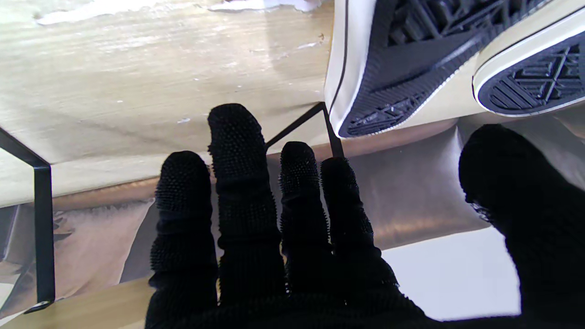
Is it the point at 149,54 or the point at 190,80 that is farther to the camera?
the point at 190,80

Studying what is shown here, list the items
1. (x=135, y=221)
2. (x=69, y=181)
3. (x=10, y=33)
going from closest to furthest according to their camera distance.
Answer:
1. (x=10, y=33)
2. (x=69, y=181)
3. (x=135, y=221)

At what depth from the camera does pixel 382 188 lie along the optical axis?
0.47m

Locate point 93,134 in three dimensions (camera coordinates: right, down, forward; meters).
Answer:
(-0.196, -0.027, 0.235)

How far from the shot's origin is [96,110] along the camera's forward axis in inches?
7.71

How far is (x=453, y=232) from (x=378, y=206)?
140 mm

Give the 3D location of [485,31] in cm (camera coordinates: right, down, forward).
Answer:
(7.5, -5.3, 10.0)

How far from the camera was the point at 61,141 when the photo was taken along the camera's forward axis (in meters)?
0.24

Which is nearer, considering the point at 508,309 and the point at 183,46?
the point at 183,46

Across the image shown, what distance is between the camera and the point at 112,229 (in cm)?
45.6

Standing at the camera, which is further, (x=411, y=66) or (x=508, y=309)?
(x=508, y=309)

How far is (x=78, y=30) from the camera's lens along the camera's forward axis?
0.393 feet

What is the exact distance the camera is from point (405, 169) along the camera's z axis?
0.48 meters

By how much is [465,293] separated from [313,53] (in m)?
0.49

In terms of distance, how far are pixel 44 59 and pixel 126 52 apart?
4.1 centimetres

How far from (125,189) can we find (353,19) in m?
0.52

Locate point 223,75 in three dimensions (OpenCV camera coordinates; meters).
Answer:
(-0.056, -0.065, 0.186)

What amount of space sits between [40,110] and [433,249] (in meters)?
0.55

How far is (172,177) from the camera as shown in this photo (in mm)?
91

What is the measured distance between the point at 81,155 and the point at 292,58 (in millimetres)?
270

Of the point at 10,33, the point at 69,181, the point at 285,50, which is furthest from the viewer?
the point at 69,181

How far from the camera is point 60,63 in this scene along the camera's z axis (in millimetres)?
138

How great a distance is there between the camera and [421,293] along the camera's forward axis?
1.440 ft
